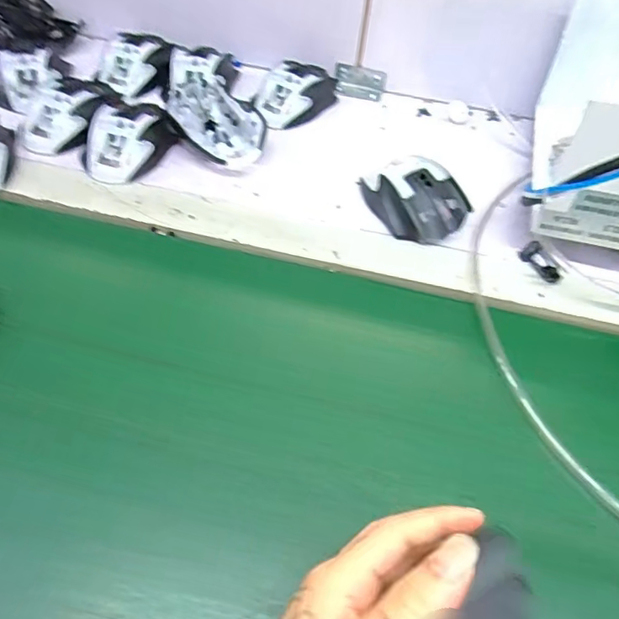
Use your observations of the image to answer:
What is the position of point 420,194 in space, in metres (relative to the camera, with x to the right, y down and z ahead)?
(0.098, -0.101, 0.470)

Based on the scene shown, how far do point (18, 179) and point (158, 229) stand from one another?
0.15m

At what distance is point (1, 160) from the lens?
0.48m

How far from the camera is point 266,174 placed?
52.9 centimetres

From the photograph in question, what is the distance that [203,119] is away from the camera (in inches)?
21.54

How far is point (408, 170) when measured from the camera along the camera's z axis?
1.592 feet

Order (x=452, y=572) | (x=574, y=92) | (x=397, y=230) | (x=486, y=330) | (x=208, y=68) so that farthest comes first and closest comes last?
1. (x=208, y=68)
2. (x=574, y=92)
3. (x=397, y=230)
4. (x=486, y=330)
5. (x=452, y=572)

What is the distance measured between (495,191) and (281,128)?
231 mm

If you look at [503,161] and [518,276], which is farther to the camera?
[503,161]

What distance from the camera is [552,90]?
1.829ft

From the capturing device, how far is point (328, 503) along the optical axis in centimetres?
34.1

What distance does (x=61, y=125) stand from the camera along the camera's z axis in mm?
513

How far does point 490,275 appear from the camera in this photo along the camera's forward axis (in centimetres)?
45.9

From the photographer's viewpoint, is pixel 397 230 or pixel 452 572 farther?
pixel 397 230

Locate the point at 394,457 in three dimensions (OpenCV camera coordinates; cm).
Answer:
(5.6, 9.8, 35.4)

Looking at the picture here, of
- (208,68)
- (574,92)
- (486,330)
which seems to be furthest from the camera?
(208,68)

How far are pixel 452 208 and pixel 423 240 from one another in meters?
0.04

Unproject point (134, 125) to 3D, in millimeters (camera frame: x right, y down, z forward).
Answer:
(-166, -174, 507)

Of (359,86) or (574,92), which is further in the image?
(359,86)

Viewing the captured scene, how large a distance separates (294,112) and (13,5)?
380mm

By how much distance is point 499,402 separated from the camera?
0.37 m

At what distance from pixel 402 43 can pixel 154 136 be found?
11.47 inches
